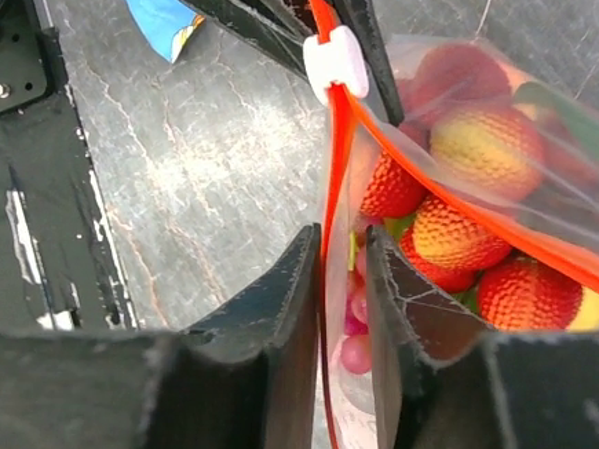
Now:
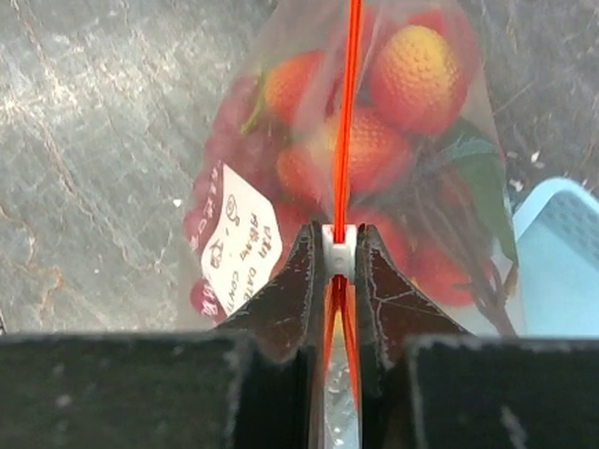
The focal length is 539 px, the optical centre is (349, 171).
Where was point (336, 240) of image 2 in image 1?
moved
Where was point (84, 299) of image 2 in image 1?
hidden
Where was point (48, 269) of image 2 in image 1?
hidden
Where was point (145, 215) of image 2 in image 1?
hidden
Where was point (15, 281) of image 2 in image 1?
hidden
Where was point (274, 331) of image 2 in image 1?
on the gripper
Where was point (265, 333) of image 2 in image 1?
on the gripper
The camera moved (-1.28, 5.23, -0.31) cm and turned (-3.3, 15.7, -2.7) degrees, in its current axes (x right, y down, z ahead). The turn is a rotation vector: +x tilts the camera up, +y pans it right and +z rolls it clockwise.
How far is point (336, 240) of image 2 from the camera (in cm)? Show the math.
In image 1: it moved, so can't triangulate
Depth: about 12.9 cm
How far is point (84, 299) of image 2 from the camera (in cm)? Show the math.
In image 1: hidden, so can't triangulate
Depth: about 33.9 cm
